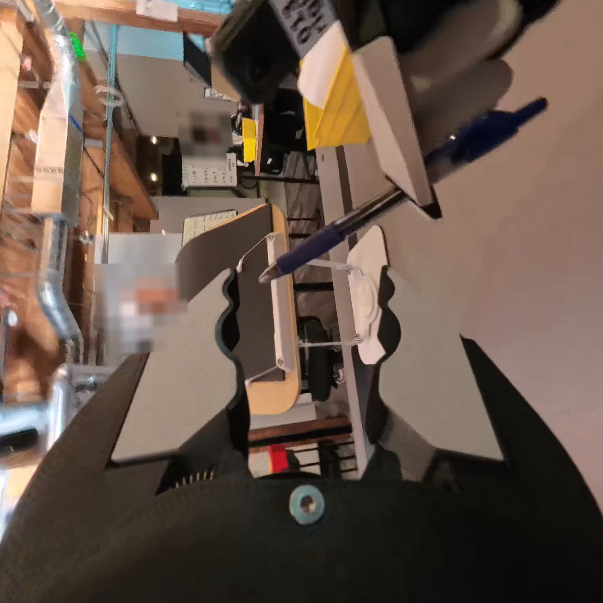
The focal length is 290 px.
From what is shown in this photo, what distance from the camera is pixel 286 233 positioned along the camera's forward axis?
47.3 cm

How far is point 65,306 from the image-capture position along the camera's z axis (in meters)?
3.10

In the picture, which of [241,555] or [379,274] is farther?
[379,274]

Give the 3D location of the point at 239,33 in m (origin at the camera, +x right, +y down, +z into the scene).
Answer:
(-0.036, -0.157, 0.172)

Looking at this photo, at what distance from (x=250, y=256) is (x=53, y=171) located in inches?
149.23

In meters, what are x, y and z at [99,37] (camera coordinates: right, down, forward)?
(-3.386, -4.447, 5.027)

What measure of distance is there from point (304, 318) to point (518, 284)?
1.93 meters

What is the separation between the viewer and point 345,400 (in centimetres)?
282.4

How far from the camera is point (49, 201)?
3023 millimetres

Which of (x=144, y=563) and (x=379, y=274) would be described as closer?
(x=144, y=563)

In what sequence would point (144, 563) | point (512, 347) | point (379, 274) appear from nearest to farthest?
point (144, 563), point (512, 347), point (379, 274)

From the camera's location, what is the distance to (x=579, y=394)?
202 millimetres

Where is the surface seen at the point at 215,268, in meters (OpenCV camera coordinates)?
(-0.158, -0.062, 0.551)

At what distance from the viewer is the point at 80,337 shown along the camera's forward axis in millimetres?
3314

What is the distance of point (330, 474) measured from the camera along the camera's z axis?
196.1 centimetres

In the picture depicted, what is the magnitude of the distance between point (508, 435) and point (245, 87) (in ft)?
0.76

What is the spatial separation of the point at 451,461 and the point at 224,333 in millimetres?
71

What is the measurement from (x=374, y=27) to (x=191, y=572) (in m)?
0.16

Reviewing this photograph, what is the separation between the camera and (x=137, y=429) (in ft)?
0.22

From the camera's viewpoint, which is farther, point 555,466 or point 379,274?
point 379,274

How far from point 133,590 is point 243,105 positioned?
3280 mm

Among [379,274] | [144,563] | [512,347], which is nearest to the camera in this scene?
[144,563]

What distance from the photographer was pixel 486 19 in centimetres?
10.4
